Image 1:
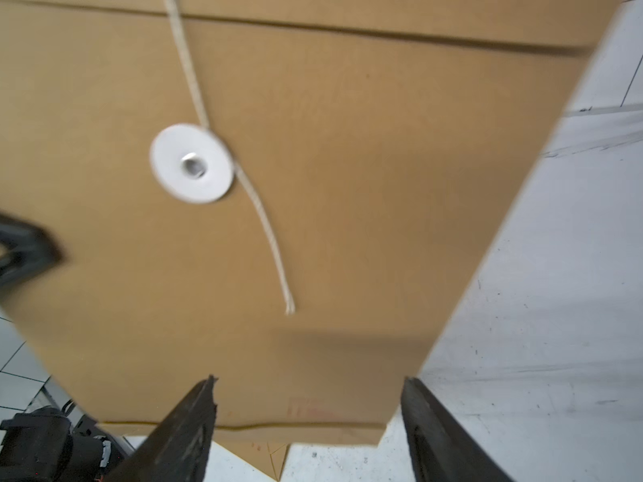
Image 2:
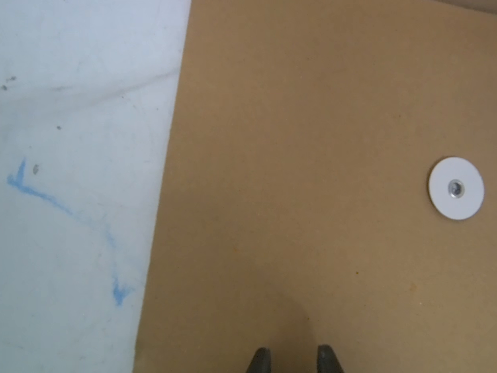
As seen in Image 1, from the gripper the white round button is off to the left.
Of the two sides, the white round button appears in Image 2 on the right.
